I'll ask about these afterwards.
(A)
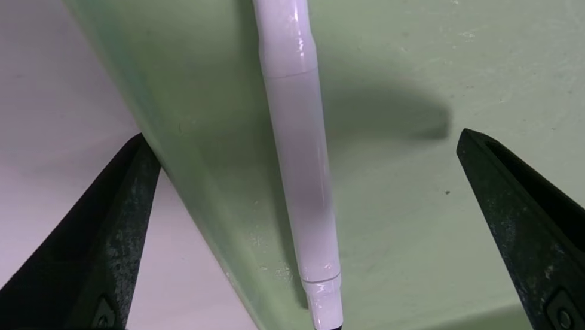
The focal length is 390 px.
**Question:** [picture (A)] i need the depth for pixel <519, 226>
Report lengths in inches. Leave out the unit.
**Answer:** 3.7

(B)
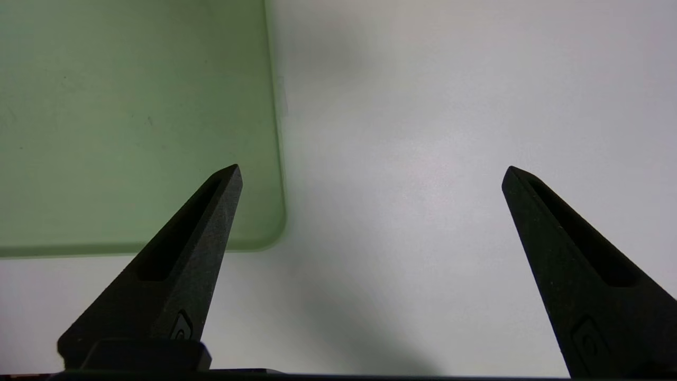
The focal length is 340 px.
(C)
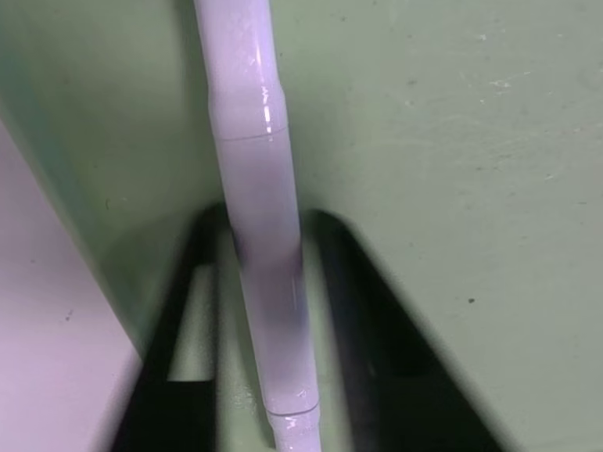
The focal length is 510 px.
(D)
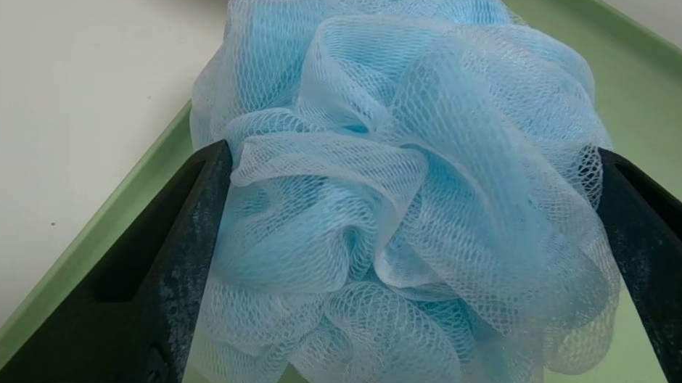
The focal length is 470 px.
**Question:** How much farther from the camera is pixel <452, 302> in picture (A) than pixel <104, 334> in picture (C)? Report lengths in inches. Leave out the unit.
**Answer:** 1.4

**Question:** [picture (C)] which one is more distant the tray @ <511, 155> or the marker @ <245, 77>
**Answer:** tray

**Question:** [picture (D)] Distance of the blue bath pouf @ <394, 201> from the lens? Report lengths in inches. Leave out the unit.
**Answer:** 3.7

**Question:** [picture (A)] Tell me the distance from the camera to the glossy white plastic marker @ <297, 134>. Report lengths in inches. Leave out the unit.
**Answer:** 4.3

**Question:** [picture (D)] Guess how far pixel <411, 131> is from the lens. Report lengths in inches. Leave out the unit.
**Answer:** 3.7

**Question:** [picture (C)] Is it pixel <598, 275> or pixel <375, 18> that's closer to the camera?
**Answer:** pixel <375, 18>

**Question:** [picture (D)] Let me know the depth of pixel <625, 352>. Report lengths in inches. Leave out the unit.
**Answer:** 7.6

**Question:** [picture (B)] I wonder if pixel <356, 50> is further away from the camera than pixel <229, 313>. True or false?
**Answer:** False.

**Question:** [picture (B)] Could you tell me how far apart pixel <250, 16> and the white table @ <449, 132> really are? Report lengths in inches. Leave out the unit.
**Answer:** 7.0

